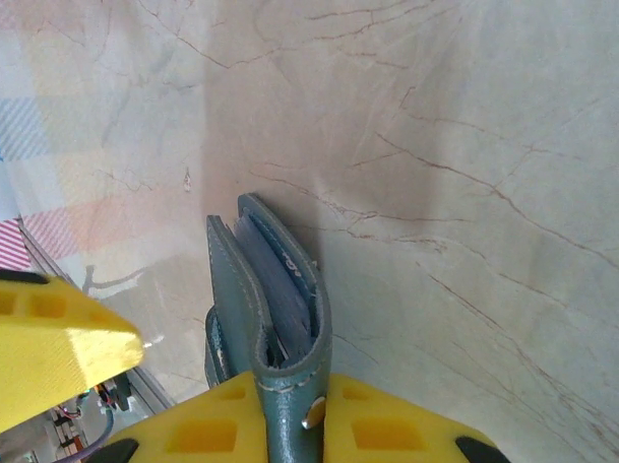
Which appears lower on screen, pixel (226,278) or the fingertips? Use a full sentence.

In the photo, the fingertips appear lower than pixel (226,278).

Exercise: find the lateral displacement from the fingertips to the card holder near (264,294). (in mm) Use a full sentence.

Relative to the jaws, the side-to-side position of the card holder near (264,294) is 7 mm left.

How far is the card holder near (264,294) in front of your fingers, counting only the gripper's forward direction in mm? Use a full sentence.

Depth-wise, along the approach, the card holder near (264,294) lies in front of the fingers by 7 mm.

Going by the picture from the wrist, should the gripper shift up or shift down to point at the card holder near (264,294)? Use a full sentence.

To point straight at the card holder near (264,294), the robot's hand shifts in its camera picture up.

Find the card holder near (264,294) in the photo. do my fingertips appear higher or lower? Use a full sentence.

In the photo, the fingertips appear lower than the card holder near (264,294).

